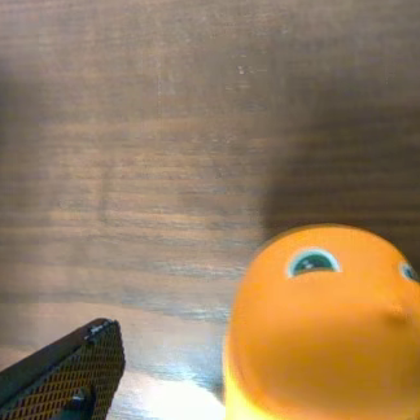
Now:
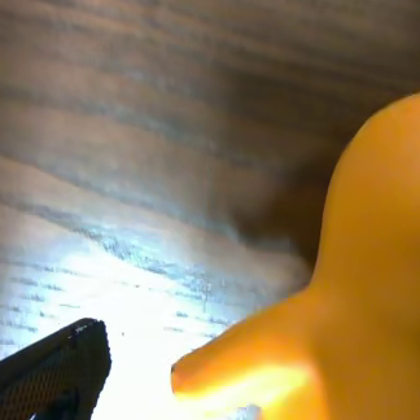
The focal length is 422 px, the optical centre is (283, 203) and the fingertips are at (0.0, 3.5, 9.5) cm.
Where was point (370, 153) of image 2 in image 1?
[240, 301]
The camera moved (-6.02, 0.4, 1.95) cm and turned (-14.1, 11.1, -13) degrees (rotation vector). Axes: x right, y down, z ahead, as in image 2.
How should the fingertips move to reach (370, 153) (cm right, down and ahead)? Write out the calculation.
Same point in image 1: (240, 301)
Lens distortion: small
Corrected for the turn = (240, 301) rotated by (14.1, -11.1, 13) degrees = (147, 176)
Parallax in x = 147 − 370 = -223 px
Pixels from centre = 147 − 283 = -136 px
Depth = (focal length × move right − pixels from centre × move ahead) ÷ parallax = (422 × (-6.02) − (-136) × 1.95) ÷ (-223) = (-2540.44 − (-265.2)) ÷ (-223) = -2275.24 ÷ (-223) = 10.2 cm
Right of the camera = (x − centre x) × depth ÷ focal length = (370 − 283) × 10.2 ÷ 422 = 2.1 cm
Down from the camera = (y − centre y) × depth ÷ focal length = (153 − 203) × 10.2 ÷ 422 = -1.2 cm
From the fingertips = (right, down, depth) − fingertips = (2.1, -1.2, 10.2) − (0.0, 3.5, 9.5) = (2.1, -4.7, 0.7) cm
Is that point where the fingertips would close? no
